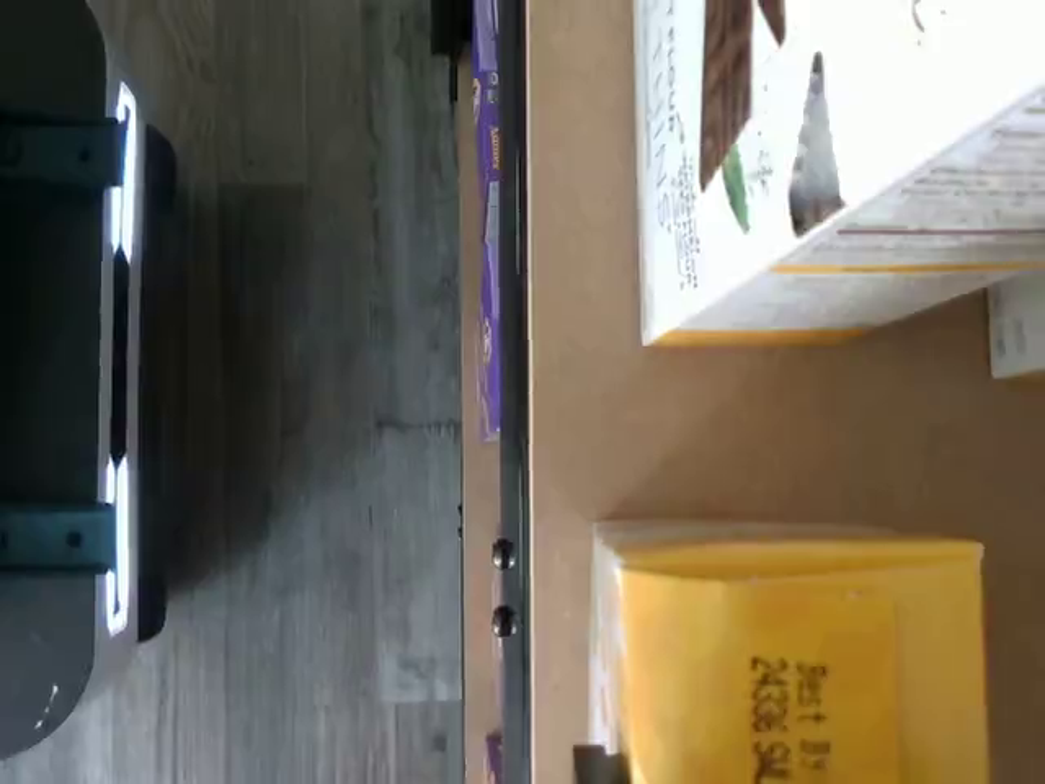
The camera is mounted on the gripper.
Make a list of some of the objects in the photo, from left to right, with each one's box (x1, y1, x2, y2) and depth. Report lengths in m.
black robot base: [0, 0, 175, 760]; 0.603 m
purple box: [472, 0, 501, 441]; 0.717 m

